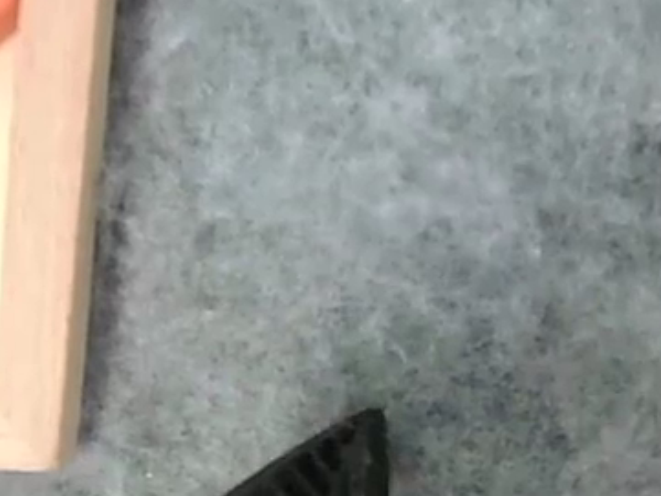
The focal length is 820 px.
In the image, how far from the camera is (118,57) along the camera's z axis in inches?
4.71

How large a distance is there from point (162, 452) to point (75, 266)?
0.030 metres

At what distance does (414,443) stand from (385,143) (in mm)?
45

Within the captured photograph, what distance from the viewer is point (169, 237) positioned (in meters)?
0.121

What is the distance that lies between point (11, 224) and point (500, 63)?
6.9cm

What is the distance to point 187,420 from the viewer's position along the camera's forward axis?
0.405 feet

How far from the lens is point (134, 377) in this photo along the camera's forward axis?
0.404ft

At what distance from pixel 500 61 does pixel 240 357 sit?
0.187ft

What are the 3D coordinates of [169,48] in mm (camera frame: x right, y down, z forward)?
(-21, -27, 119)

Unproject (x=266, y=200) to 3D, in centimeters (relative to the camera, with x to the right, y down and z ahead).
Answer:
(-0.9, -0.7, 12.0)

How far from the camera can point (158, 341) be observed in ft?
0.402

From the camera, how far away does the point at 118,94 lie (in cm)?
12.0

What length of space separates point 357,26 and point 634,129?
4.3 centimetres

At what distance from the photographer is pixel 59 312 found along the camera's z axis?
0.378 ft

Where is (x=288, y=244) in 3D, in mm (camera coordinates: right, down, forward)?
(-6, 0, 121)

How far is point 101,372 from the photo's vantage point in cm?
12.3

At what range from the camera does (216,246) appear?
4.77 inches

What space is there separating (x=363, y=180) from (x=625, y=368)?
1.95 inches
